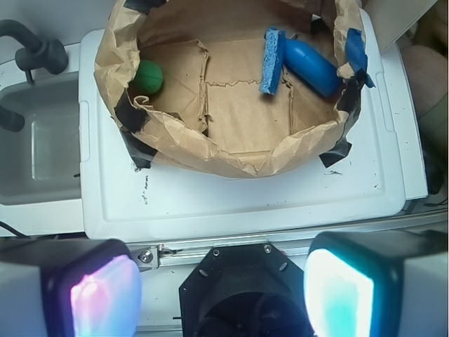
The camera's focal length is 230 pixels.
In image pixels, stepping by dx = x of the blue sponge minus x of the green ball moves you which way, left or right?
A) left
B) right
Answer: B
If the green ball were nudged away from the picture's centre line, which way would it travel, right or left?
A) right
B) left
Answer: B
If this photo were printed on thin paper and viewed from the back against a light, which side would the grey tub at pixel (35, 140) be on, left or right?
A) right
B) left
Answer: A
